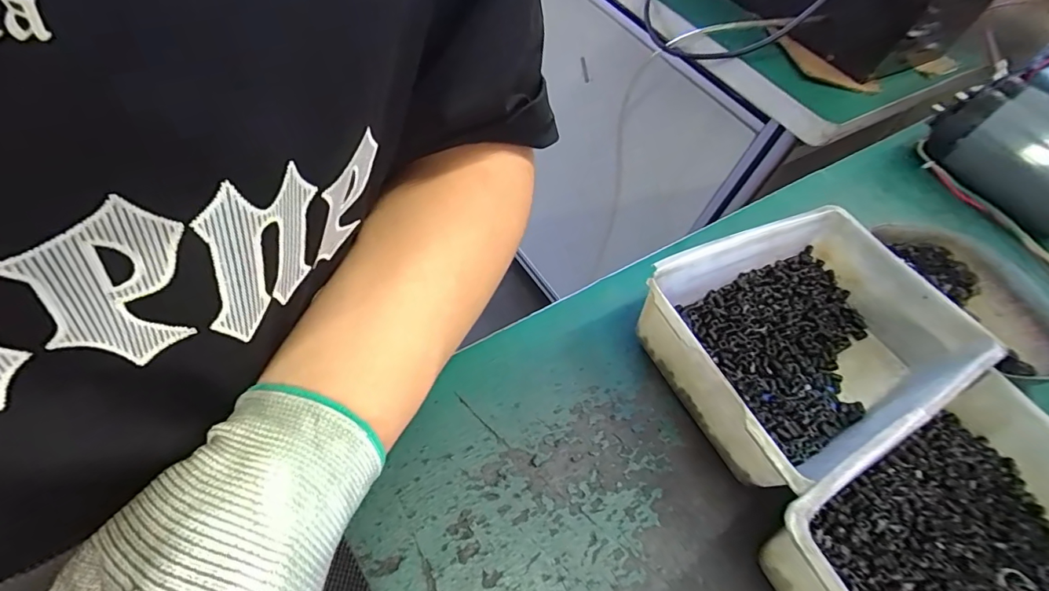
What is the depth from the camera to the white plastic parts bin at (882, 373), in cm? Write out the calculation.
Edge pixels: (725, 464), (965, 312)
Actual size across the view: about 17.3 cm
Size in pixels = sqrt((965 - 725)^2 + (464 - 312)^2) = 284 px
Focal length: about 490 px
Depth = focal length * actual size / size in pixels = 490 * 17.3 / 284 = 29.8 cm
